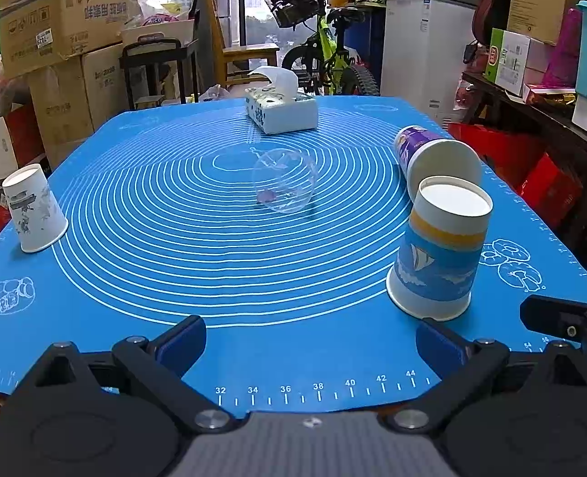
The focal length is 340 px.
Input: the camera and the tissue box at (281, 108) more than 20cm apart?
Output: yes
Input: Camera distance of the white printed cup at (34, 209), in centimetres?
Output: I'd say 28.5cm.
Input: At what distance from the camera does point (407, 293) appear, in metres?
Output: Estimated at 0.232m.
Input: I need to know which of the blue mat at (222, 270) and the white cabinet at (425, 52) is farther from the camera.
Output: The white cabinet is the farther one.
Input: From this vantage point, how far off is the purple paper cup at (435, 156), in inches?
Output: The purple paper cup at (435, 156) sits about 12.0in away.
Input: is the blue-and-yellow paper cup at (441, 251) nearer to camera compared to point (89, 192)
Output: yes
